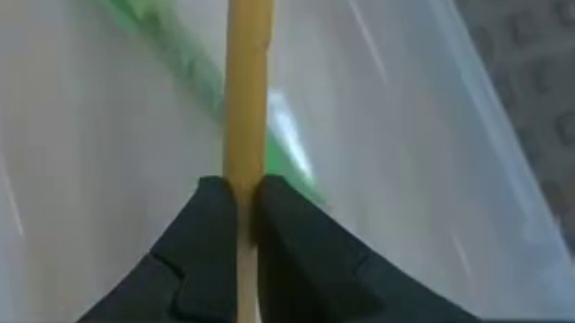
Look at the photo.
Of the surface at (363, 266) and the surface at (15, 282), the one sitting further away is the surface at (15, 282).
Measured from the camera, the surface at (103, 152) is 0.16 m away.
The surface at (280, 264) appears at a camera distance of 0.08 m.
The depth at the surface at (559, 12) is 0.20 m.
Judging by eye, the surface at (333, 249) is 0.08 m from the camera.
Measured point to point, the surface at (103, 152) and the surface at (15, 282) are 0.04 m apart.
Taking depth into account, the surface at (333, 249) and the surface at (277, 193) are 0.02 m apart.
From the lens, the surface at (277, 193) is about 0.10 m away.
